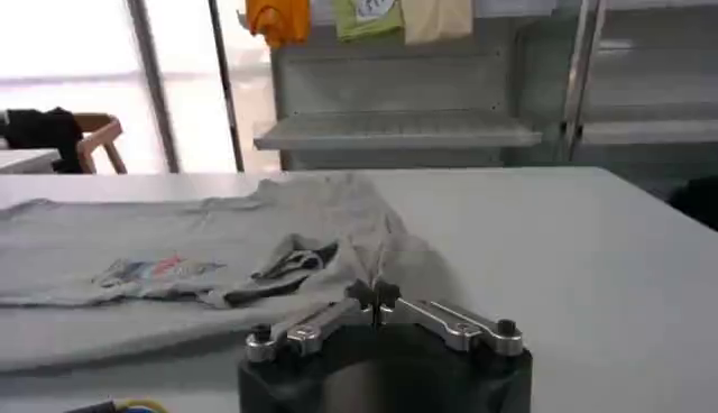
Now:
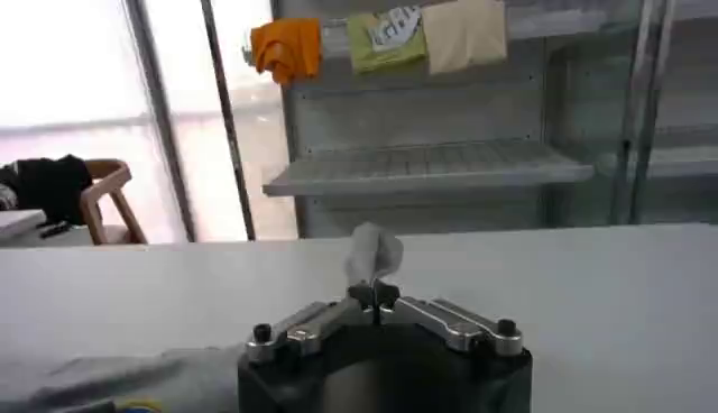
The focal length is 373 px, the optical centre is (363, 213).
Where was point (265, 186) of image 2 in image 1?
[255, 140]
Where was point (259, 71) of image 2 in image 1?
[253, 34]
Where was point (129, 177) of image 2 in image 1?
[121, 131]
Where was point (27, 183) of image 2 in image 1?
[19, 131]
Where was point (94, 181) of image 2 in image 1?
[85, 134]
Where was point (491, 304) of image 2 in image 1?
[429, 207]
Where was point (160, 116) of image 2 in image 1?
[150, 73]
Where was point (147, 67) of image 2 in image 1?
[137, 23]
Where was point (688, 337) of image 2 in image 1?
[546, 222]
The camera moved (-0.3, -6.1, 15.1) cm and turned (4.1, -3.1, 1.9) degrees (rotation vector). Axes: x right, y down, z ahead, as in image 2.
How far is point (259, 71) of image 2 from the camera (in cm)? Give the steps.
Same point in image 1: (253, 34)
Lens distortion: small
With the camera's turn undone = (253, 34) rotated by (-4.1, 3.1, -1.9) degrees = (272, 71)
Parallax in x = 272 - 259 = 13 px
Pixels from centre = 272 - 363 = -91 px
Depth = (focal length * move right - pixels from centre * move ahead) / parallax = (373 * (-0.3) - (-91) * 15.1) / 13 = (-111.9 - (-1374.1)) / 13 = 1262.2 / 13 = 97.1 cm
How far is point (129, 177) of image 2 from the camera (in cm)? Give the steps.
Same point in image 1: (121, 131)
Lens distortion: small
With the camera's turn undone = (121, 131) rotated by (-4.1, 3.1, -1.9) degrees = (149, 168)
Parallax in x = 149 - 129 = 20 px
Pixels from centre = 149 - 363 = -214 px
Depth = (focal length * move right - pixels from centre * move ahead) / parallax = (373 * (-0.3) - (-214) * 15.1) / 20 = (-111.9 - (-3231.4)) / 20 = 3119.5 / 20 = 156.0 cm
